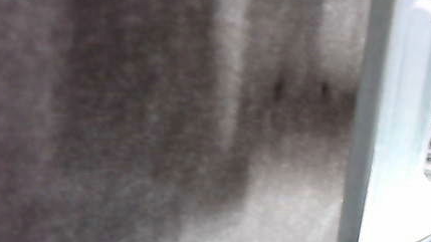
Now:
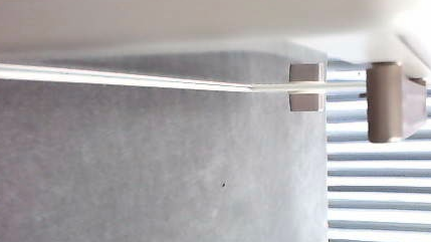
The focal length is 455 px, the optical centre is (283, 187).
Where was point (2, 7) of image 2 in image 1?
out of view
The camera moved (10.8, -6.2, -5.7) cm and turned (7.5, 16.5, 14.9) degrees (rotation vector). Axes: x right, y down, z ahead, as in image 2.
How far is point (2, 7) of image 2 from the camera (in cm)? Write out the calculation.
Same point in image 1: out of view, so can't triangulate
Estimated depth ≈ 9.8 cm
